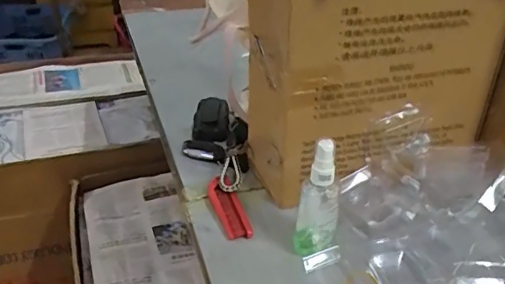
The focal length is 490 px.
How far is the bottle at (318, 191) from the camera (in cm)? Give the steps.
Edge pixels: (328, 138), (310, 255)
Actual size ≈ 12.2 cm
Size in the image = √((328 - 310)² + (255 - 138)²) = 118 px
Depth = focal length · actual size / size in the image = 490 · 12.2 / 118 = 50.7 cm
